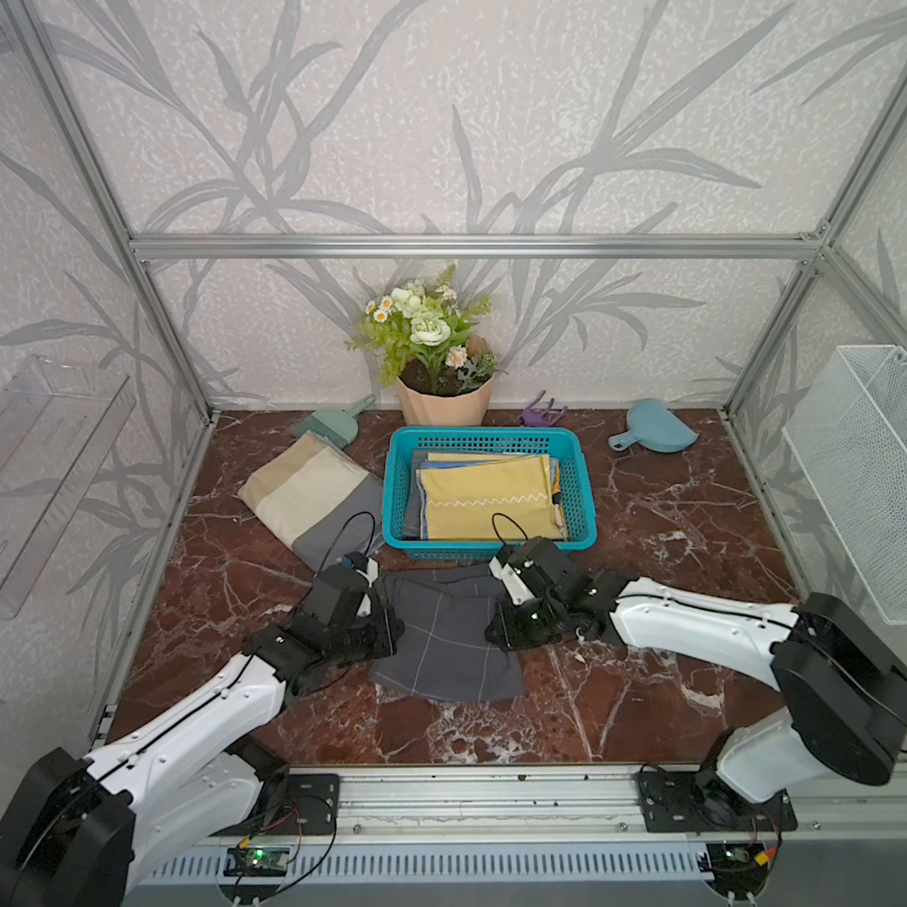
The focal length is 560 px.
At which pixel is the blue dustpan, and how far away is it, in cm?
(651, 424), 120.2 cm
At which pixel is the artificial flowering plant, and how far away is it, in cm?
(419, 332), 91.4 cm
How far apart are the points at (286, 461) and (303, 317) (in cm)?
28.7
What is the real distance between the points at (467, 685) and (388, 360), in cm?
54.6
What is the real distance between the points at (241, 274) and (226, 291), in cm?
5.2
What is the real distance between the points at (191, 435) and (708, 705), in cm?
112.5
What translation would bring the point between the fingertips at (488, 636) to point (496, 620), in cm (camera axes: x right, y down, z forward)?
0.8, -3.5, -3.6
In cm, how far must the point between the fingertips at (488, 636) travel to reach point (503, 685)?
7.7
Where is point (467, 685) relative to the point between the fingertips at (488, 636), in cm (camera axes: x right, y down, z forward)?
-3.4, 6.0, -4.1
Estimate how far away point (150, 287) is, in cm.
100.7
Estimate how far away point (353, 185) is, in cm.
90.9
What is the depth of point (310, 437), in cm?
113.8
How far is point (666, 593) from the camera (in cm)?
58.2
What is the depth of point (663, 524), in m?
1.05
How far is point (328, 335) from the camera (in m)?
1.14
